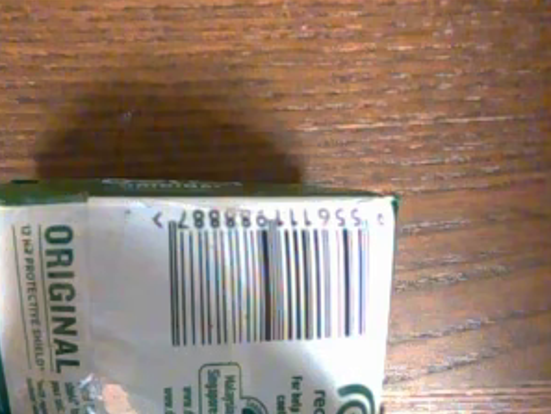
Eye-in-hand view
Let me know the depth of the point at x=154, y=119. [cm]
9.8 cm.
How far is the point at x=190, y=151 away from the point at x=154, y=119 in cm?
0.8 cm.
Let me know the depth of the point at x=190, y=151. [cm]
9.9 cm.
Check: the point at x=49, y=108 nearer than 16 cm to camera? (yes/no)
Yes.
